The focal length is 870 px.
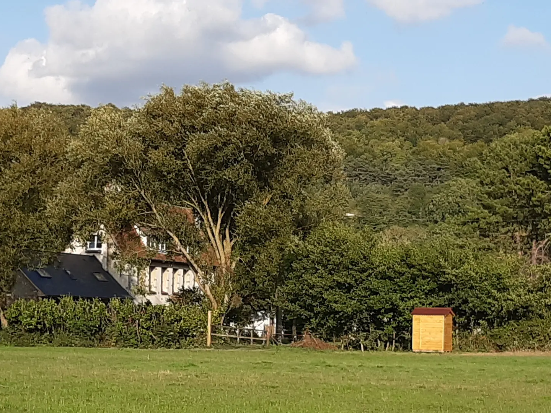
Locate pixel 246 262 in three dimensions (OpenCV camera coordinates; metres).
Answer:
(-1.51, 2.96, 45.63)

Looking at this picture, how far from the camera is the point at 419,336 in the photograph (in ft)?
137

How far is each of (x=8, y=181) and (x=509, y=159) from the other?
3656 centimetres

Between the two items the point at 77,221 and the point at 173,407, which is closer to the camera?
the point at 173,407

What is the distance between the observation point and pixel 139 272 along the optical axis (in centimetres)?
4506

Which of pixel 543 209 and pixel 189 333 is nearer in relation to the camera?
pixel 189 333

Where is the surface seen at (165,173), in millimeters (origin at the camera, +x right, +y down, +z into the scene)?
(-5451, -1666, 43159)

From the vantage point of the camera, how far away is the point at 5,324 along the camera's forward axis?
1803 inches

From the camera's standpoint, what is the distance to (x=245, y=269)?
4600cm

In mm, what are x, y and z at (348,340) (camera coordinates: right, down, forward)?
(3751, 6911, 45095)

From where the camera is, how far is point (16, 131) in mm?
44805

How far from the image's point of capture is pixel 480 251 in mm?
48621

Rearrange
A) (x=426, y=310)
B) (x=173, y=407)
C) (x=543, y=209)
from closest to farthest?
(x=173, y=407) < (x=426, y=310) < (x=543, y=209)

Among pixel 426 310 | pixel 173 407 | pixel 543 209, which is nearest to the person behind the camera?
pixel 173 407

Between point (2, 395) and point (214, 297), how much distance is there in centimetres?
2816

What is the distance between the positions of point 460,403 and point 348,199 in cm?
3092

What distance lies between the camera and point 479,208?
215 ft

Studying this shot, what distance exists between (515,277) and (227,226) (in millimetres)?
14859

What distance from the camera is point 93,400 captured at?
16467 millimetres

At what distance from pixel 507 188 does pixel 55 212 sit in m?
33.7

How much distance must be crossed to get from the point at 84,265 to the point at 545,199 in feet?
102

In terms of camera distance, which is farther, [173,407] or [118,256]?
[118,256]

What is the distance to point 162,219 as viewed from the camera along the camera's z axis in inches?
1759
